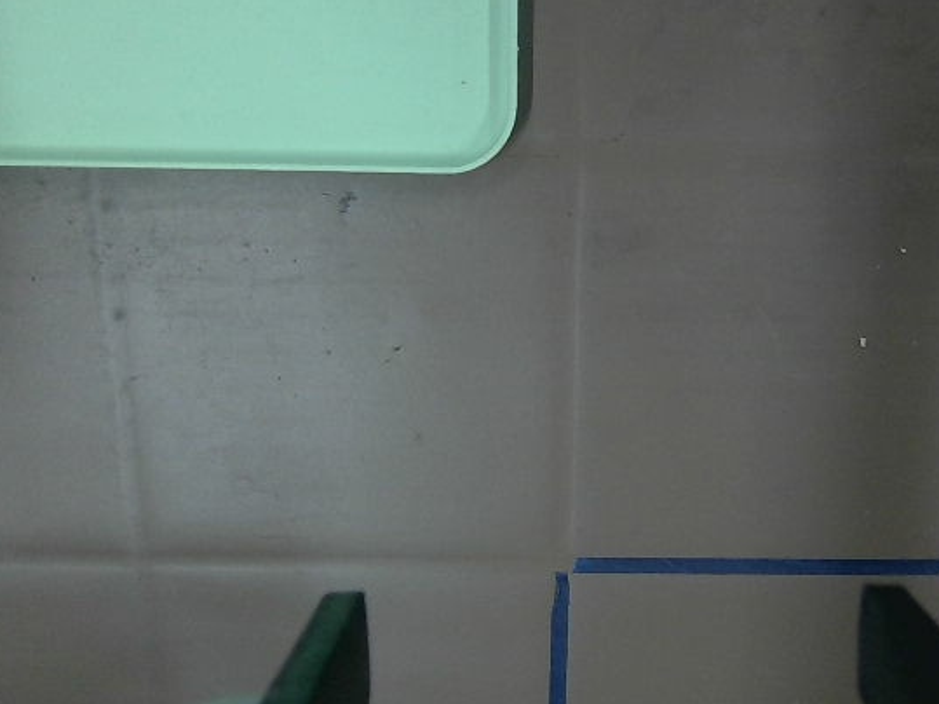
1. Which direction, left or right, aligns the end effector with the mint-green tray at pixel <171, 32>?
The answer is left.
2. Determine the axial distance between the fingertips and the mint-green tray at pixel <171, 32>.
Something like 9.9 in.
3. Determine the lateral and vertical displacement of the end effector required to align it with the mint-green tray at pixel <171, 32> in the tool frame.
It's 7.8 in to the left and 6.8 in up in the gripper's frame.
